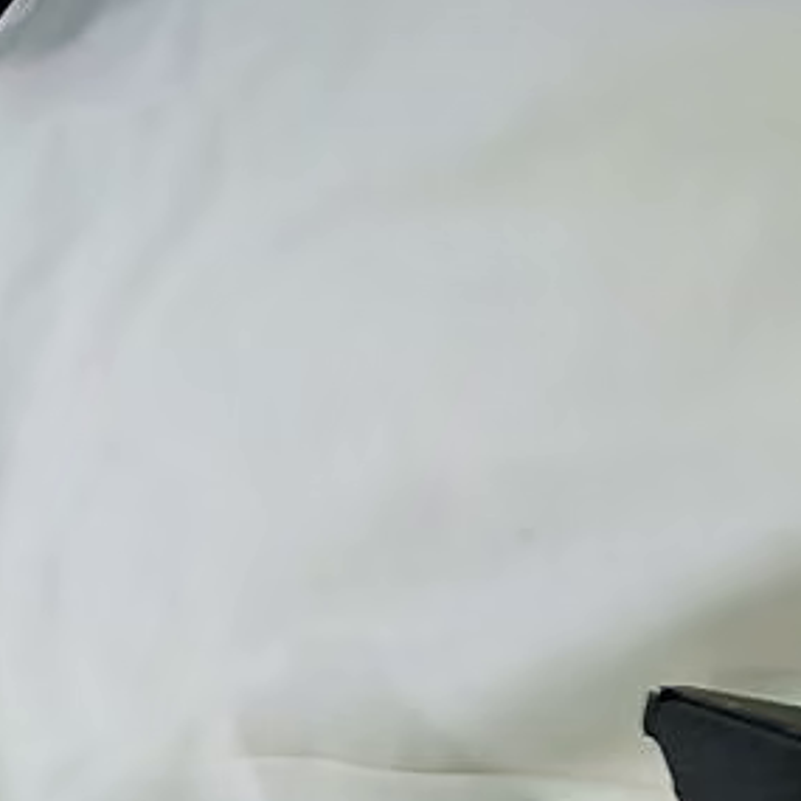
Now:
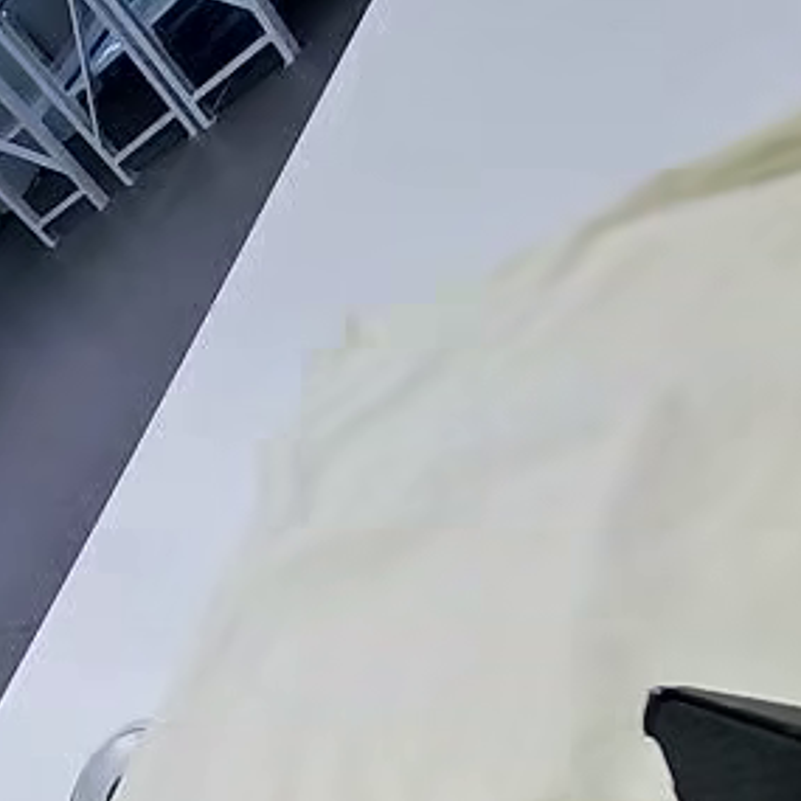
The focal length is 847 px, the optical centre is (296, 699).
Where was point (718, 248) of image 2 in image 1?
out of view
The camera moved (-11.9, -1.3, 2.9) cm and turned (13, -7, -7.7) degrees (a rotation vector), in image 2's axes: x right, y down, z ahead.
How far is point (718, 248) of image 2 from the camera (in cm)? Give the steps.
Same point in image 1: out of view, so can't triangulate
Estimated depth ≈ 31.6 cm
